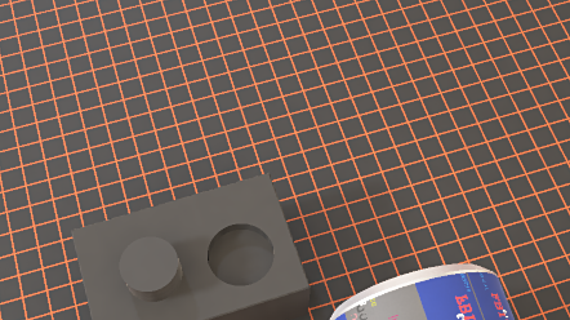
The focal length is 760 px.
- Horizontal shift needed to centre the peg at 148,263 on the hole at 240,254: 1.3in
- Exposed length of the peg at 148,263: 0.5in
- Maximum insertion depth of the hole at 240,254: 0.2in
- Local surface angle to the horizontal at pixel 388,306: 26 degrees
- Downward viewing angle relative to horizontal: 62 degrees
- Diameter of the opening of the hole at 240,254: 1.0in
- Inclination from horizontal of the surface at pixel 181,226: 0 degrees
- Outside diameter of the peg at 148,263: 0.8in
